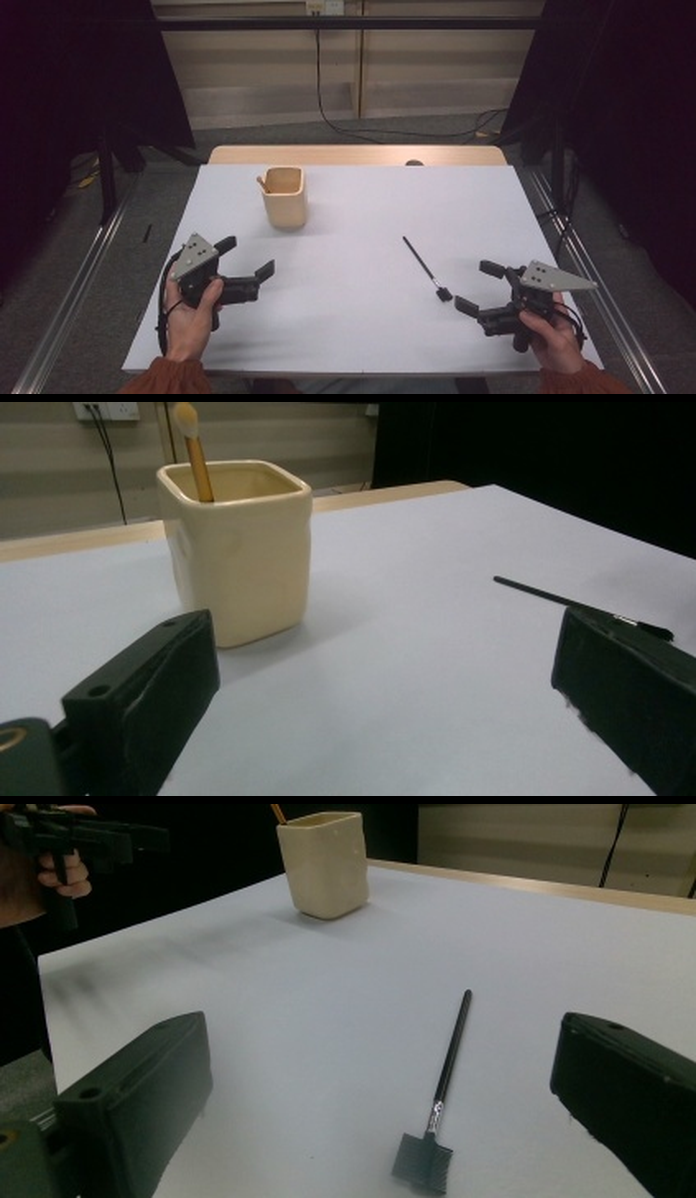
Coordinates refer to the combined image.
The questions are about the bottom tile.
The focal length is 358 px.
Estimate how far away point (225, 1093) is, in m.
0.232
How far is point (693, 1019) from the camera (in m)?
0.224
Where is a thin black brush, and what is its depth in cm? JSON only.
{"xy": [444, 1084], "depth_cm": 20.9}
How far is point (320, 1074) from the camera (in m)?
0.234
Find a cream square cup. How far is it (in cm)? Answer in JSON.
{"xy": [324, 865], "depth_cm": 40.1}
